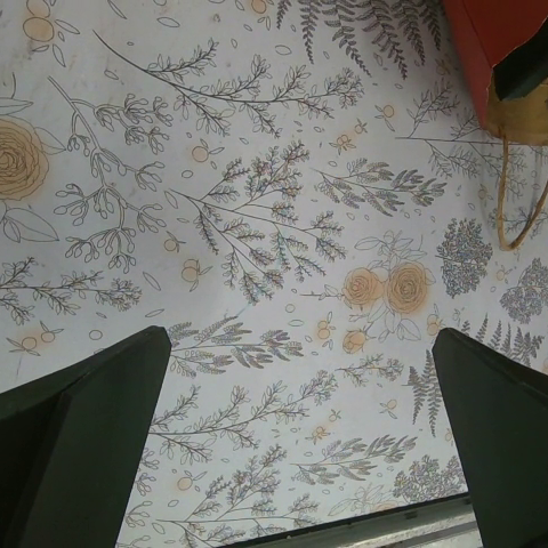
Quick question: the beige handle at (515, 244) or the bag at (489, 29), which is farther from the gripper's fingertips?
The beige handle
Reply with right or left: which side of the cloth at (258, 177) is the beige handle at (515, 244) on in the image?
Right
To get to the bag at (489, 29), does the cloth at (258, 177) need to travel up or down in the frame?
Up
